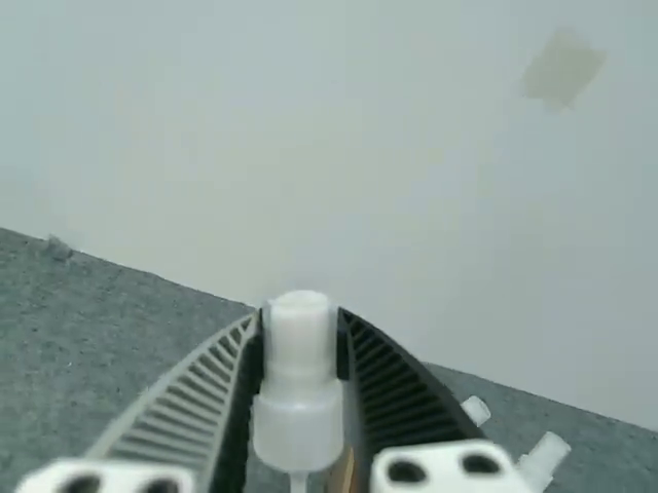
Seen from the camera, the point at x=402, y=42 lies at a depth of 40.4cm.
Looking at the point at x=184, y=397 and the point at x=640, y=478, what sits nearer the lens is the point at x=184, y=397.
Measured in 3D, the distance from the point at x=402, y=42 to the point at x=184, y=397 is 38.7cm.
Measured from the camera, the point at x=495, y=330 is 54.7cm away.
